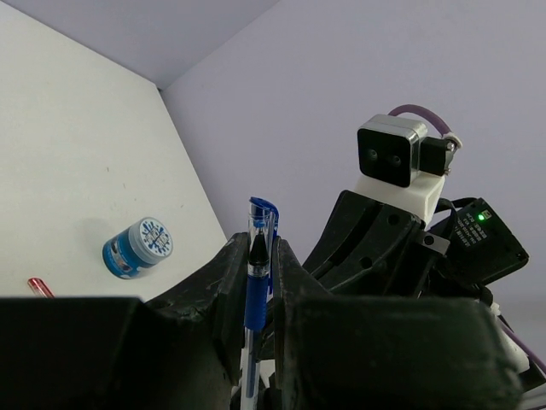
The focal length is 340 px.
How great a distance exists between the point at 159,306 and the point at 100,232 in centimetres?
45.4

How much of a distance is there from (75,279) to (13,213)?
3.92 inches

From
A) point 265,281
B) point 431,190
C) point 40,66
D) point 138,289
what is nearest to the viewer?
point 265,281

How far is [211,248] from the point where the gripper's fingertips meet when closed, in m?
0.581

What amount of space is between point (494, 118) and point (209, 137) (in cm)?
63.7

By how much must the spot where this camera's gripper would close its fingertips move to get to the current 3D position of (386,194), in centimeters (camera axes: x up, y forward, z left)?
(2.6, 8.7, -8.7)

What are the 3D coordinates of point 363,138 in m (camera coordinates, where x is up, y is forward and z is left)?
(0.048, 0.234, -0.064)

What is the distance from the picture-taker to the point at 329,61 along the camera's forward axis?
0.766m

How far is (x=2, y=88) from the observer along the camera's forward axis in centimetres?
44.1

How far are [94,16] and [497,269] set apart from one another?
2.448ft

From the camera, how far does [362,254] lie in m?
0.201

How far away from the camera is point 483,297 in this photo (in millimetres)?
259

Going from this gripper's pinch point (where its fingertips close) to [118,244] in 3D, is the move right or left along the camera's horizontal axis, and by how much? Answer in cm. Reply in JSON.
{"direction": "left", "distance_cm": 19.9}

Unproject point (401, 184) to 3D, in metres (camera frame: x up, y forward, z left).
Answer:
(0.017, 0.233, -0.089)

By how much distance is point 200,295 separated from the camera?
0.082m

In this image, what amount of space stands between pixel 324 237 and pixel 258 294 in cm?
8.0

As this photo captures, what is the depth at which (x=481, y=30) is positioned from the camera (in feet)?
2.174

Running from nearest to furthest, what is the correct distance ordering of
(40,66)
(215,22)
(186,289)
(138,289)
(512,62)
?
(186,289) < (138,289) < (40,66) < (512,62) < (215,22)

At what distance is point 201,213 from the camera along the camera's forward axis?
750 mm

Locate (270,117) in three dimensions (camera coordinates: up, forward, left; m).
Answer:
(0.219, 0.811, 0.005)

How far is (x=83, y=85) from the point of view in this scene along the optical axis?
1.956 feet

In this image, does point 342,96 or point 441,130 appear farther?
point 342,96

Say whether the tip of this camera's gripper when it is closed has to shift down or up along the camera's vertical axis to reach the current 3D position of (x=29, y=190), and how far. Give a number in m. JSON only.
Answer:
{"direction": "up", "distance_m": 0.039}

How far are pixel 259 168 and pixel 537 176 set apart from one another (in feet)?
1.870

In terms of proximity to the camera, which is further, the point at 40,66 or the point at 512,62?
the point at 512,62

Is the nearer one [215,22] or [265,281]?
[265,281]

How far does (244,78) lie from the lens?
83.5 cm
